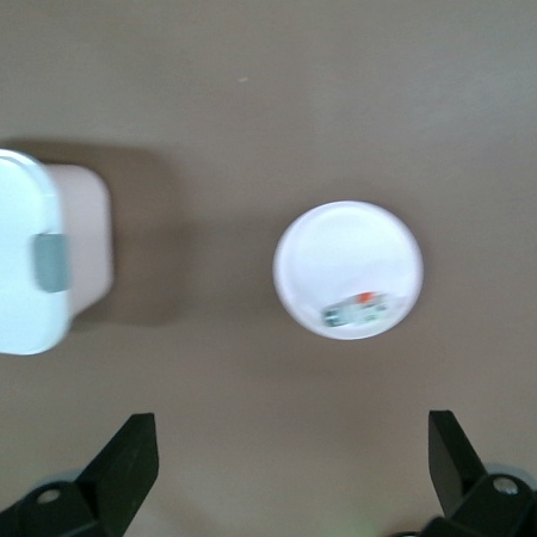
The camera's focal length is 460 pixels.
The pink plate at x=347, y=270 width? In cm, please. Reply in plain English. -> Something like 19.3 cm.
